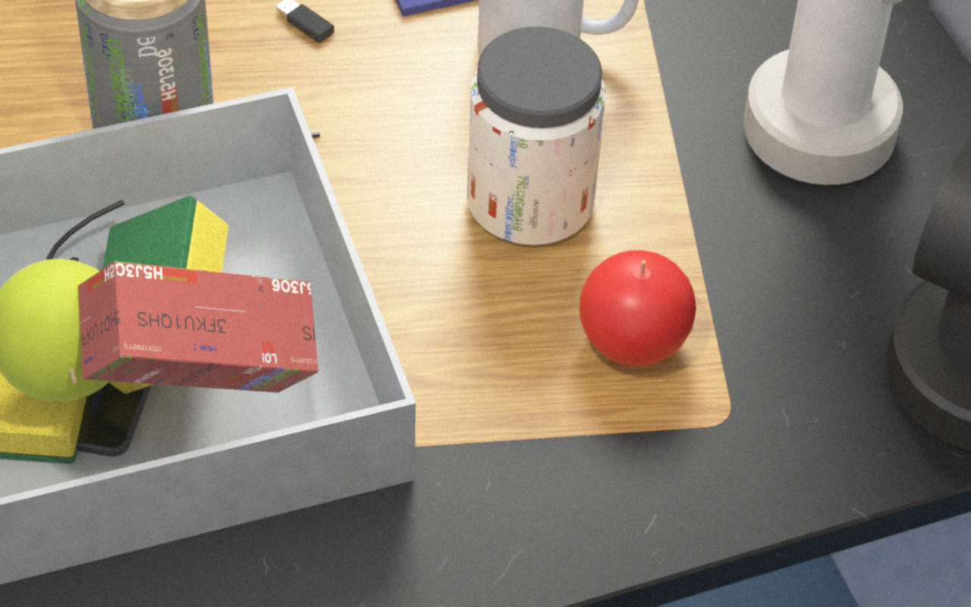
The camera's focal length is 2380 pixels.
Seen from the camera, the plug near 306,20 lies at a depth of 163 cm.
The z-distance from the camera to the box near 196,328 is 130 cm.
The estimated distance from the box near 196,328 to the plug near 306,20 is 39 cm.
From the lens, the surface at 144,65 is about 146 cm away.
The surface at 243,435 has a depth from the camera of 141 cm.
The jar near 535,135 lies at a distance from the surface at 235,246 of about 21 cm.
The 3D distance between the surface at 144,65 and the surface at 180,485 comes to 28 cm.
